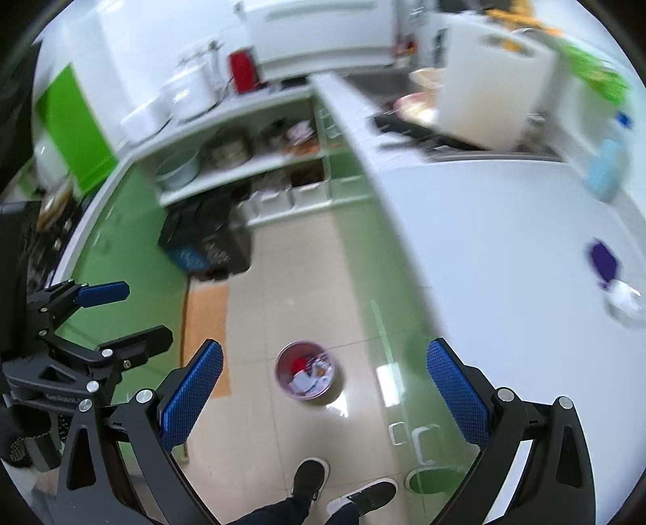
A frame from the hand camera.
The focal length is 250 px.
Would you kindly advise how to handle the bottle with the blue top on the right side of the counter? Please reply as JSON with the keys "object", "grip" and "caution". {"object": "bottle with a blue top", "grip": "hold it gently around the body and keep it upright", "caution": "avoid squeezing hard, as it may hold liquid"}
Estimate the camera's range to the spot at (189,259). ~112.7 centimeters.
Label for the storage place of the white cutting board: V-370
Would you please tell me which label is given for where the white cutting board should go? The white cutting board should go to the place labelled V-370.
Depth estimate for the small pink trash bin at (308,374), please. ~91.4 centimeters.
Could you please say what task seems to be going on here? Someone seems to be using grippers to tidy up a kitchen, possibly putting rubbish in a bin, though the exact task isn't certain.
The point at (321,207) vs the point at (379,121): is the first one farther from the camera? Yes.
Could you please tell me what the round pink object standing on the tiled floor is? It is a small pink bin with some rubbish inside it.
